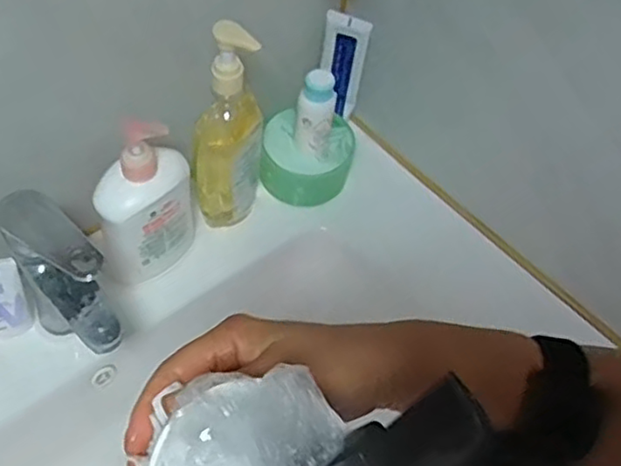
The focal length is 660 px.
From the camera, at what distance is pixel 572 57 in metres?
0.554

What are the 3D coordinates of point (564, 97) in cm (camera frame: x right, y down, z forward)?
(20.5, -10.9, 57.8)

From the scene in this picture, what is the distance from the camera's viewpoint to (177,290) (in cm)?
66.0

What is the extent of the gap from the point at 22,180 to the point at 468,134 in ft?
1.421

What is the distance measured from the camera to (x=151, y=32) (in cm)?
58.4

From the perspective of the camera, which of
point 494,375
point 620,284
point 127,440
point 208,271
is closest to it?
point 127,440

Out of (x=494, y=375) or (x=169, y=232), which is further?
(x=169, y=232)

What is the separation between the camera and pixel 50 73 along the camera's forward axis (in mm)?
574

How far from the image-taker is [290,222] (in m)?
0.704

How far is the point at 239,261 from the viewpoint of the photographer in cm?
69.0

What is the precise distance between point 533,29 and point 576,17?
3.9cm

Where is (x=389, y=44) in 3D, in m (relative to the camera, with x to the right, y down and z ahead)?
(0.075, -0.186, 0.681)

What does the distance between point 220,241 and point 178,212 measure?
87mm

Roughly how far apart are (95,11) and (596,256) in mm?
485

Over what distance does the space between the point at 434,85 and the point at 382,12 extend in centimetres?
8.7

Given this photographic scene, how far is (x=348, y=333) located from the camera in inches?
12.88

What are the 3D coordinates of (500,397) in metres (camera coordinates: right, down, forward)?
(0.089, 0.078, 0.322)

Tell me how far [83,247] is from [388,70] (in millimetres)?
377

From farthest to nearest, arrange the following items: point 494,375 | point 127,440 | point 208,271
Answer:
1. point 208,271
2. point 494,375
3. point 127,440

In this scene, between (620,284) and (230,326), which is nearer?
(230,326)

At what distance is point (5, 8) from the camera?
51.6 centimetres

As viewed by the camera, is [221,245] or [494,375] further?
[221,245]

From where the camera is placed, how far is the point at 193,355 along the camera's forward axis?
12.68 inches
